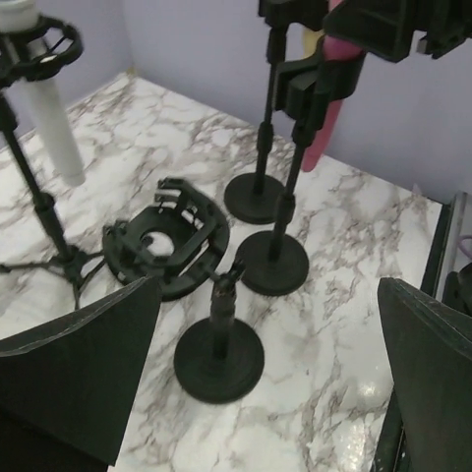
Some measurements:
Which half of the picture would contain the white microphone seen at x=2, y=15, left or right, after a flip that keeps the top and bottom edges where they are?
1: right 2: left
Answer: 1: right
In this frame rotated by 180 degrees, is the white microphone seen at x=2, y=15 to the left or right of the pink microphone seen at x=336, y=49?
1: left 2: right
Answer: 2: right
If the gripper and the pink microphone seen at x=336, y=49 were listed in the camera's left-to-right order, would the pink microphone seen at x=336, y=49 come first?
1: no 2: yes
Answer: 1: no
